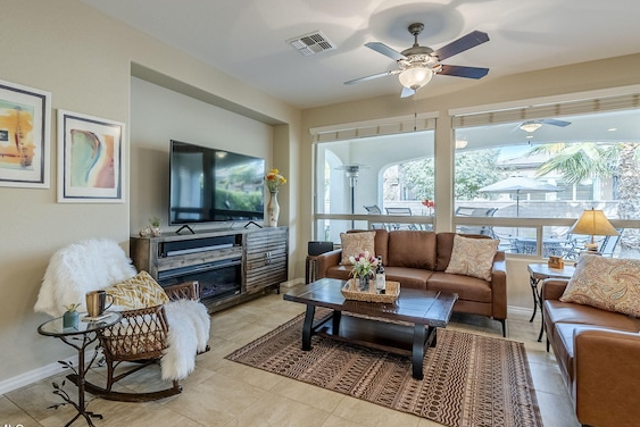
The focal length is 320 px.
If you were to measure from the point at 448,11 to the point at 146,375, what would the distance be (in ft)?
12.4

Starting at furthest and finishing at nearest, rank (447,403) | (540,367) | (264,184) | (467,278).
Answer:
(264,184)
(467,278)
(540,367)
(447,403)

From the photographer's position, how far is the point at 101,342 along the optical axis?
1.97 m

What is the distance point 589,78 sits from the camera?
3.67 metres

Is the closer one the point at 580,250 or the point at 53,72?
the point at 53,72

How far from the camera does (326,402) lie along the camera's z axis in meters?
2.12

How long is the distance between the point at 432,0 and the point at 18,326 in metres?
3.93

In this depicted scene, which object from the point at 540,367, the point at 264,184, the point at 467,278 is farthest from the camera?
the point at 264,184

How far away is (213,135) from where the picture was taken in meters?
4.17

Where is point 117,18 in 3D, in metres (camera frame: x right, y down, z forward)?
(-1.78, -1.71, 2.70)

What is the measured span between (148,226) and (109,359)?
66.9 inches

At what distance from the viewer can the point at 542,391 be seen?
7.55 feet

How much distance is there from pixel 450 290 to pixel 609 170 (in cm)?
232

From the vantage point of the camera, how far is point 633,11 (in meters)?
2.75

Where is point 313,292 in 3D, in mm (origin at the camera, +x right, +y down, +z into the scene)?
(-72, 733, 2986)

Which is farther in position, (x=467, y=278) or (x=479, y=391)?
(x=467, y=278)

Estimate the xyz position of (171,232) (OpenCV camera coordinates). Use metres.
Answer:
(-1.72, 0.21, 3.59)

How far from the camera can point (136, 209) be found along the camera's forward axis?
3308 millimetres

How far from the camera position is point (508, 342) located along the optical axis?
3111 millimetres

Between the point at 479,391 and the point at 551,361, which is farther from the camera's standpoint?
the point at 551,361

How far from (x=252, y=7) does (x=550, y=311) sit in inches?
133

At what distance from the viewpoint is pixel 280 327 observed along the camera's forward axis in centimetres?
338

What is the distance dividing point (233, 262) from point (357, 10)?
2943 millimetres
